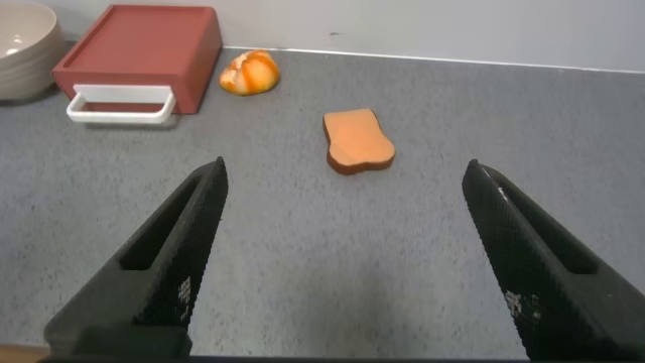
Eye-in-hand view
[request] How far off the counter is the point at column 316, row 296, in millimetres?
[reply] 0 mm
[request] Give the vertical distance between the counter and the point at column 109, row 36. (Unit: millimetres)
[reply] 73 mm
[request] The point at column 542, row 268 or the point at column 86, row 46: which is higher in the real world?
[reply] The point at column 542, row 268
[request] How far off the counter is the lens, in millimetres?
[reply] 367 mm
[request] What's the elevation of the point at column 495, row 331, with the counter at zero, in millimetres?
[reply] 0 mm
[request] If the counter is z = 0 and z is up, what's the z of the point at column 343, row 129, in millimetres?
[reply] 22 mm
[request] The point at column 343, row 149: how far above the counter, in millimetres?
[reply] 22 mm
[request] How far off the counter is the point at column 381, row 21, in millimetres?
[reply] 67 mm
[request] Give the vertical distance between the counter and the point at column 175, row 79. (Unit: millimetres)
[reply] 72 mm
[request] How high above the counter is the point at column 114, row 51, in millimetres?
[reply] 75 mm
